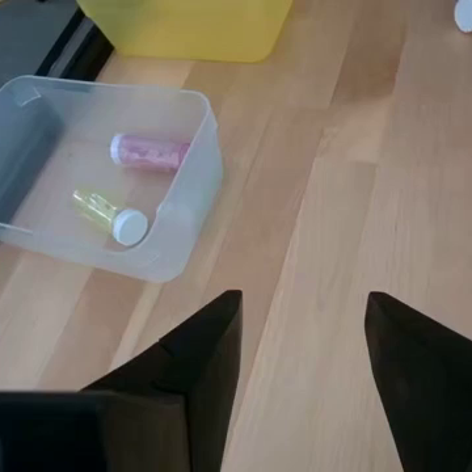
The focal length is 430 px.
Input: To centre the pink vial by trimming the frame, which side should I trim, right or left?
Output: Right
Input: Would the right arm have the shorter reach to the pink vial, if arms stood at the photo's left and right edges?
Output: No
